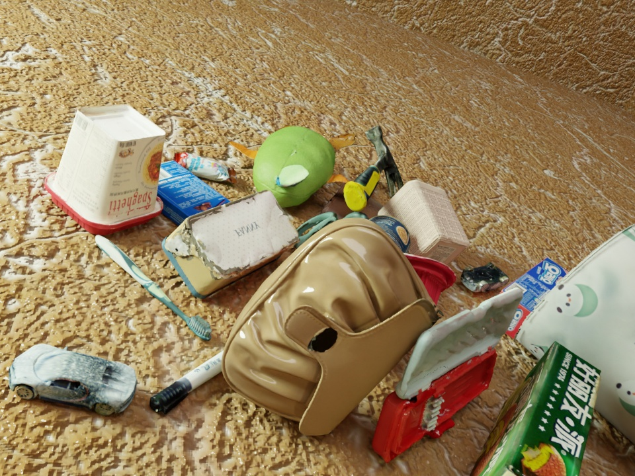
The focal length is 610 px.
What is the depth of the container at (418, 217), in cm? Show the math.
Edges: (399, 189), (456, 257)
Physical size across the line of sight ≈ 13.6 cm
Size in pixels = √((456 - 399)² + (257 - 189)²) = 89 px
Depth = focal length · physical size / size in pixels = 610 · 13.6 / 89 = 93.2 cm
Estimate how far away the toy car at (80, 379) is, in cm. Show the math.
Edges: (10, 367), (135, 393)
Physical size across the line of sight ≈ 11.0 cm
Size in pixels = √((135 - 10)² + (393 - 367)²) = 128 px
Depth = focal length · physical size / size in pixels = 610 · 11.0 / 128 = 52.4 cm
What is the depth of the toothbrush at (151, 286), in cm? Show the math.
Edges: (97, 235), (210, 336)
Physical size across the line of sight ≈ 16.7 cm
Size in pixels = √((210 - 97)² + (336 - 235)²) = 152 px
Depth = focal length · physical size / size in pixels = 610 · 16.7 / 152 = 67.0 cm
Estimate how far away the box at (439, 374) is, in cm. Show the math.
Edges: (519, 287), (385, 460)
Physical size across the line of sight ≈ 22.8 cm
Size in pixels = √((519 - 385)² + (460 - 287)²) = 219 px
Depth = focal length · physical size / size in pixels = 610 · 22.8 / 219 = 63.5 cm
